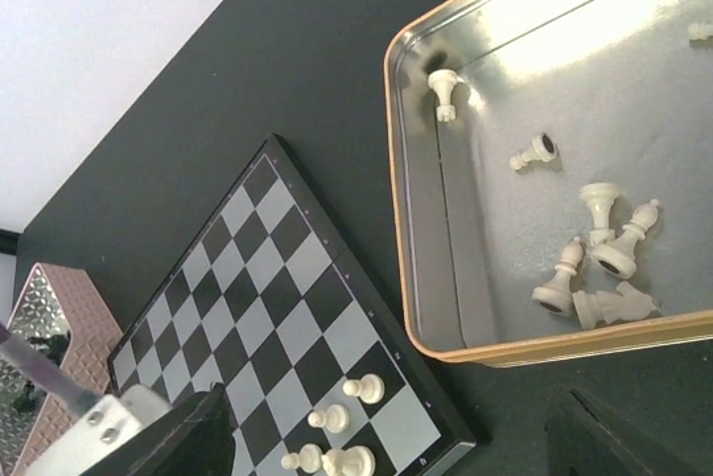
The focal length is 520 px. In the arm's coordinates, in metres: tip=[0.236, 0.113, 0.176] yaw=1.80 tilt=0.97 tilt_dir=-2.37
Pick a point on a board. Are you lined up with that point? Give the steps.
Board: pixel (260, 304)
Going straight down, the gripper lands at: (622, 418)
Error right in the image ≈ -0.227 m
Error up in the image ≈ 0.075 m
Image right, in the arm's axes = (cos(yaw), sin(yaw)) = (cos(1.80), sin(1.80)) = (-0.227, 0.974)
Image up, in the arm's axes = (-sin(yaw), cos(yaw)) = (-0.974, -0.227)
Move = error right * image right + error up * image up = -0.227 * (-0.227, 0.974) + 0.075 * (-0.974, -0.227) = (-0.022, -0.238) m
New position = tip + move = (0.236, 0.113) + (-0.022, -0.238) = (0.214, -0.125) m
Distance to move = sqrt((-0.022)^2 + (-0.238)^2) = 0.239 m
Lined up (within 0.02 m)? 0.239 >= 0.02, so no
